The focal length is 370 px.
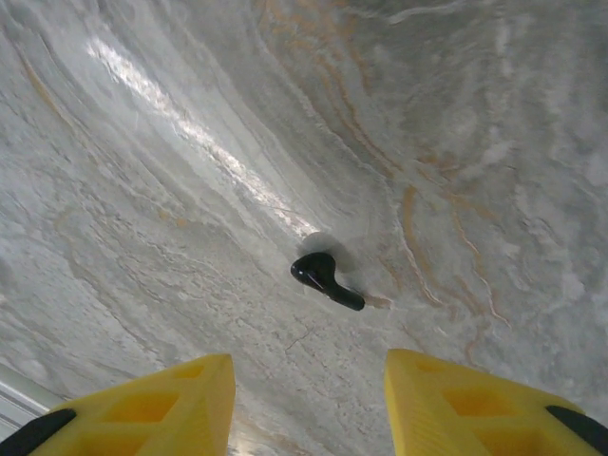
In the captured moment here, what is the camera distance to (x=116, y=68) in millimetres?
118

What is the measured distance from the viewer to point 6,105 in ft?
0.432

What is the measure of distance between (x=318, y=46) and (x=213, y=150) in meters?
0.049

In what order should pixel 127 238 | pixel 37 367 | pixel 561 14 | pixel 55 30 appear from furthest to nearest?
pixel 37 367 > pixel 127 238 > pixel 55 30 > pixel 561 14

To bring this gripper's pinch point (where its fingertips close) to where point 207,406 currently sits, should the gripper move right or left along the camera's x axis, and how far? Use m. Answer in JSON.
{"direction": "left", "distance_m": 0.020}

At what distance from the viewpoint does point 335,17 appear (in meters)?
0.101

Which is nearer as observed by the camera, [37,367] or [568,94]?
[568,94]

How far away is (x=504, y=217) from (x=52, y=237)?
180 mm

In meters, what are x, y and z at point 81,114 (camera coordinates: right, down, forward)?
(-0.078, -0.040, 0.128)

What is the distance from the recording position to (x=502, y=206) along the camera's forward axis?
12.0 cm

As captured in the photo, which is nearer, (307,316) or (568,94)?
(568,94)

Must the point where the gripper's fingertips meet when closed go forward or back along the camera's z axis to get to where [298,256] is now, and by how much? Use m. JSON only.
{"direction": "forward", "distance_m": 0.050}

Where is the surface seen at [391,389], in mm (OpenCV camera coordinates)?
(20, 38, 86)

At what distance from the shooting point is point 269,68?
0.110 metres

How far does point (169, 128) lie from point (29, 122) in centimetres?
5.5

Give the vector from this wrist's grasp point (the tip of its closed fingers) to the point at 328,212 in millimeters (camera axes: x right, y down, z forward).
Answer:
(7, -41, 38)

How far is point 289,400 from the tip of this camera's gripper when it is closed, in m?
0.112

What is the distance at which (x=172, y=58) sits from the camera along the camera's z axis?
0.373 ft

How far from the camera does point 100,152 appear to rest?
135 mm

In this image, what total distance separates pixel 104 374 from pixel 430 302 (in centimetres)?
18.3

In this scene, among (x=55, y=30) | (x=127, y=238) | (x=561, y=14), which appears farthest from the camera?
(x=127, y=238)

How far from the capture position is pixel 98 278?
169 millimetres

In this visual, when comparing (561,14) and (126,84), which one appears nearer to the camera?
(561,14)

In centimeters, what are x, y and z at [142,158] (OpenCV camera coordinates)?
(-5.9, -2.5, 13.3)

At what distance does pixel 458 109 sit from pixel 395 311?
8.0cm

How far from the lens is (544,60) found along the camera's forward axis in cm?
9.8

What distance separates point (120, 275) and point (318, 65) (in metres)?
0.125
